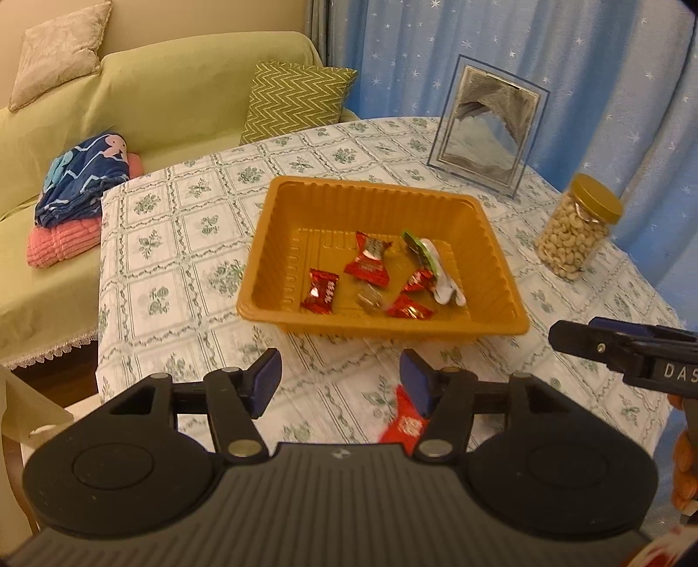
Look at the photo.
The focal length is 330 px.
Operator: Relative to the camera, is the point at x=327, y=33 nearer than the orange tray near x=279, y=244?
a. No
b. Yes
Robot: a
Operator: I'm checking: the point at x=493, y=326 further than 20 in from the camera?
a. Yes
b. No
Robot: b
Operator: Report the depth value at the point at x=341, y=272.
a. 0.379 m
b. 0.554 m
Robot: a
